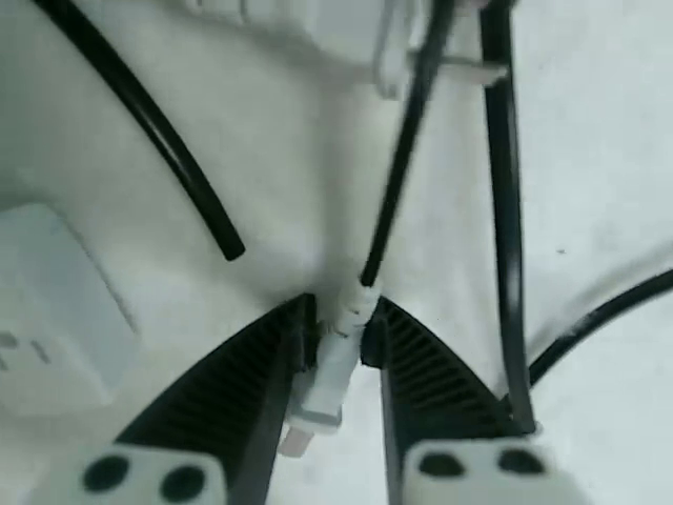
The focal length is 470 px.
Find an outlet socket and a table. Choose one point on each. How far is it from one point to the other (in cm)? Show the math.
Outlet socket: pixel (47, 317), depth ≈ 10.1 cm
Table: pixel (610, 158), depth ≈ 9.5 cm
Gap in the image plane ≈ 12.0 cm
Depth gap = 10.1 − 9.5 = 0.6 cm
Total distance = √(gap in the image plane² + depth gap²) = √(12.0² + 0.6²) = 12.0 cm
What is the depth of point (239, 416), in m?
0.089
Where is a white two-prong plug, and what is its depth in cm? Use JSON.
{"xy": [327, 382], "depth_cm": 12.2}
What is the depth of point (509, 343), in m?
0.109
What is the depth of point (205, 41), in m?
0.086
